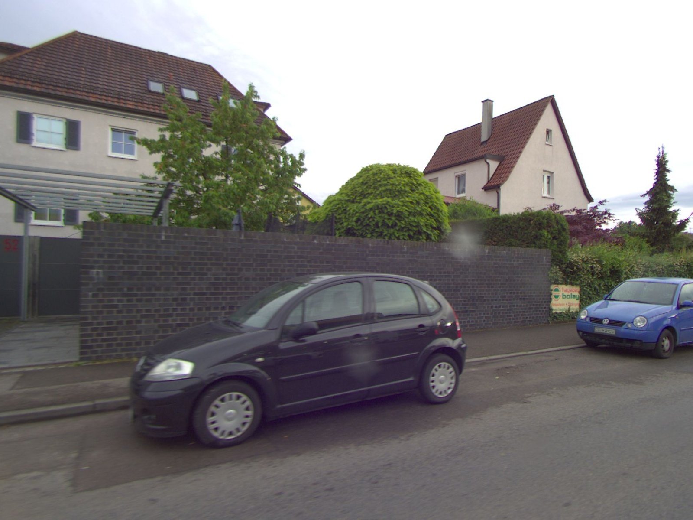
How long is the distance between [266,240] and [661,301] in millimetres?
7568

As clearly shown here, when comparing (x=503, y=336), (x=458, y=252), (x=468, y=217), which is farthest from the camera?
(x=468, y=217)

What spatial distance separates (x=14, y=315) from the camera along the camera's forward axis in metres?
9.98

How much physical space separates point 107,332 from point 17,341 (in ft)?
6.24

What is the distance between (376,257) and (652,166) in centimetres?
1645

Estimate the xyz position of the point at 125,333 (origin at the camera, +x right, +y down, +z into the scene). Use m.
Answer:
(-3.34, 1.07, 6.72)

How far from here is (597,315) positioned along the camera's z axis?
8115 mm

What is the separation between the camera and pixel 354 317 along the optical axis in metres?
4.59

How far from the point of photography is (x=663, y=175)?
17874 mm

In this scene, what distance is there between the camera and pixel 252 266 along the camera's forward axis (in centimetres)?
754

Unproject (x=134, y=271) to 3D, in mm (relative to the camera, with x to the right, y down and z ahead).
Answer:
(-3222, 166, 6766)

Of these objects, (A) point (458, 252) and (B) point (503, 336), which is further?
(A) point (458, 252)

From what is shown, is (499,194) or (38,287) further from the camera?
(499,194)

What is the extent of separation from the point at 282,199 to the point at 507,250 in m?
10.2

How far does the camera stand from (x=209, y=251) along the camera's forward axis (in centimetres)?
724

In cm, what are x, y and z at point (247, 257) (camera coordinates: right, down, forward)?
(-170, -4, 750)

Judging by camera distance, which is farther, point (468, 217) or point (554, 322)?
point (468, 217)

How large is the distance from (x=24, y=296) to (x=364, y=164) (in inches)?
340

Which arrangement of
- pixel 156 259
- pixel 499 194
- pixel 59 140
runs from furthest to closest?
pixel 499 194, pixel 59 140, pixel 156 259

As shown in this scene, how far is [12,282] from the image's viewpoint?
34.9 ft

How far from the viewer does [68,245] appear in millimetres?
11152

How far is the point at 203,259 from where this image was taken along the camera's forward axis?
7230 mm

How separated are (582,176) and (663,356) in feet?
65.8
